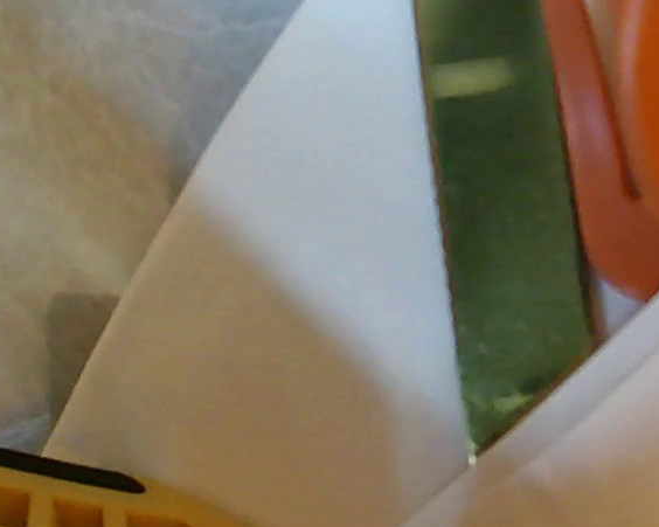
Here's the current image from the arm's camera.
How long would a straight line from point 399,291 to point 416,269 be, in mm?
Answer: Roughly 4 mm.
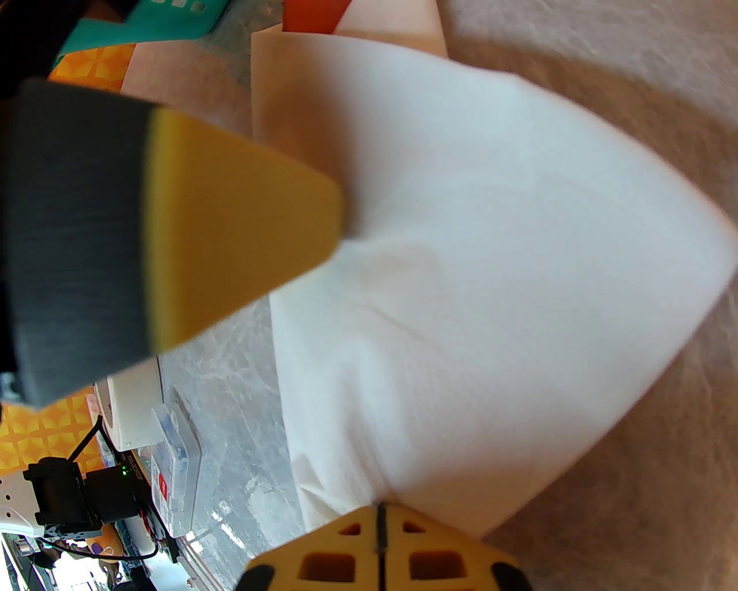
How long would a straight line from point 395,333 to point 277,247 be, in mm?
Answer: Roughly 35 mm.
